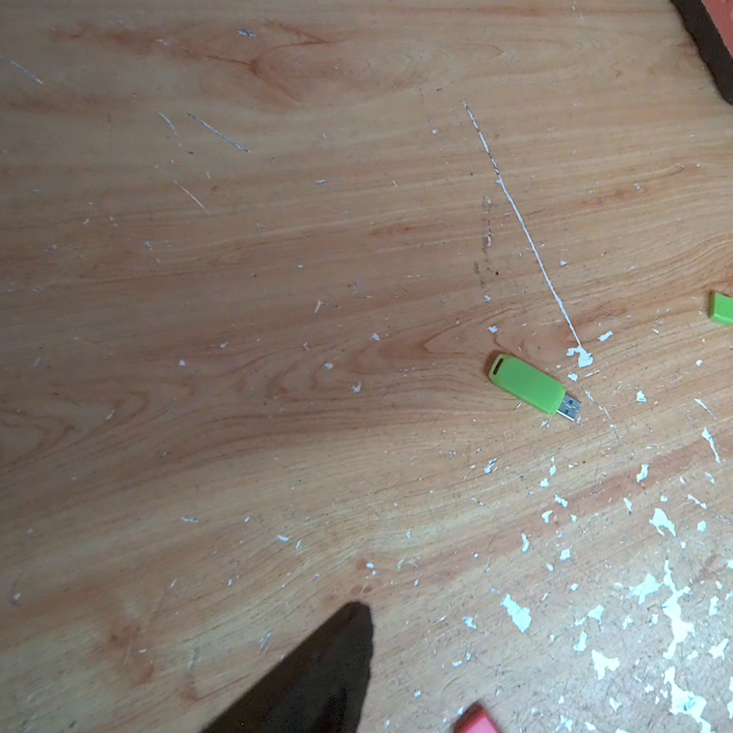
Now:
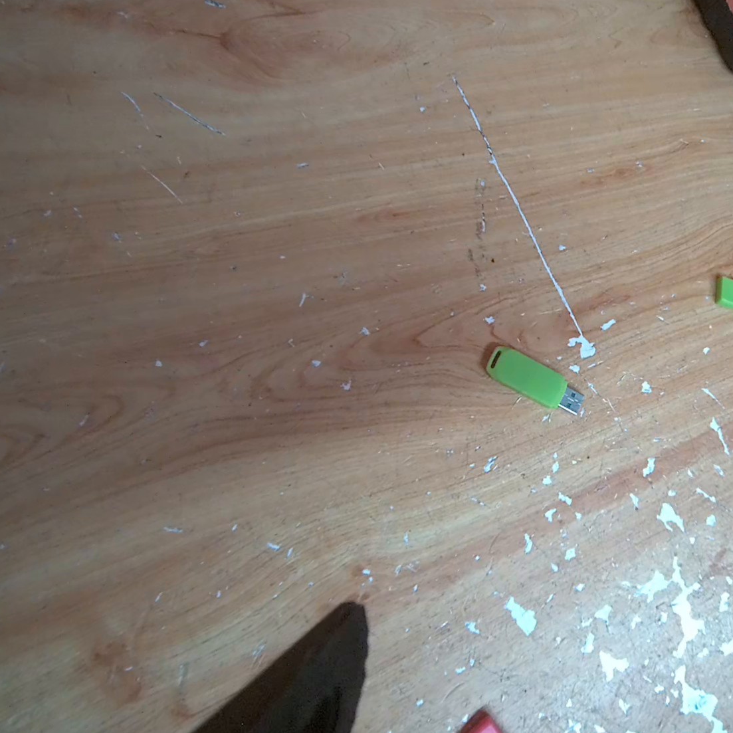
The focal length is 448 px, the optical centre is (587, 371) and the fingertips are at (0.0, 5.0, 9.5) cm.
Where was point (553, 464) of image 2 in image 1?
[550, 468]
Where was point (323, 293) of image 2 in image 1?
[337, 300]
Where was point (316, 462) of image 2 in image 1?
[325, 460]
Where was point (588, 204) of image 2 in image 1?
[588, 222]
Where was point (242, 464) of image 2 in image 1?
[256, 460]
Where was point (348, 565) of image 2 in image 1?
[353, 559]
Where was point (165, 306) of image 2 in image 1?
[189, 309]
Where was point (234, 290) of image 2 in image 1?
[255, 296]
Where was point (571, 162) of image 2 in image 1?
[573, 183]
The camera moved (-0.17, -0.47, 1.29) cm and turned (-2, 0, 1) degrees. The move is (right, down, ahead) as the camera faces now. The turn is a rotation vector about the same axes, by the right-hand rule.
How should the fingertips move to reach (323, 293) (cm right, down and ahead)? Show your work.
Same point in image 1: (337, 300)
Lens distortion: small
Without the rotation = (337, 300) rotated by (2, 0, -1) degrees = (334, 288)
Parallax in x = 334 - 323 = 11 px
Pixels from centre = 334 - 587 = -253 px
Depth = (focal length × move right - pixels from centre × move ahead) / parallax = (448 × (-0.17) - (-253) × 1.29) / 11 = (-76.16 - (-326.37)) / 11 = 250.21 / 11 = 22.7 cm
Right of the camera ≈ -13.4 cm
Down from the camera ≈ -3.7 cm
From the fingertips = (right, down, depth) - fingertips = (-13.4, -3.7, 22.7) - (0.0, 5.0, 9.5) = (-13.4, -8.7, 13.2) cm
Between the fingers? no
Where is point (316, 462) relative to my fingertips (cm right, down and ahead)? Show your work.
Same point in image 1: (325, 460)
Lens distortion: small
Without the rotation = (325, 460) rotated by (2, 0, -1) degrees = (328, 448)
Parallax in y = 448 - 462 = -14 px
Pixels from centre = 448 - 371 = 77 px
Depth = (focal length × move down - pixels from centre × move ahead) / parallax = (448 × (-0.47) - 77 × 1.29) / (-14) = (-210.56 - 99.33) / (-14) = -309.89 / (-14) = 22.1 cm
Right of the camera ≈ -13.4 cm
Down from the camera ≈ 4.2 cm
From the fingertips = (right, down, depth) - fingertips = (-13.4, 4.2, 22.1) - (0.0, 5.0, 9.5) = (-13.4, -0.8, 12.6) cm
Between the fingers? no
